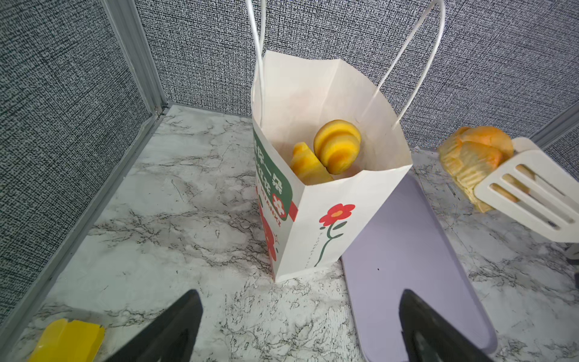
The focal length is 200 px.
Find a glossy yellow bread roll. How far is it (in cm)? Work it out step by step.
Pixel: (338, 137)
Edges: (322, 126), (353, 162)
Apparent size = sqrt((353 - 322)**2 + (162 - 126)**2) = 48 px
True size ~ 5.8 cm
Distance = focal length * true size / apparent size = 200 * 5.8 / 48 = 24.2 cm
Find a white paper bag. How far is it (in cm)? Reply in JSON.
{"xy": [314, 217], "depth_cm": 19.2}
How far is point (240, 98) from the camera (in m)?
0.581
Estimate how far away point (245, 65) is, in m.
0.519
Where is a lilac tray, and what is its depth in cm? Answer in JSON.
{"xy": [401, 254], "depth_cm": 42.2}
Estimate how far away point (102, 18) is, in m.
0.398
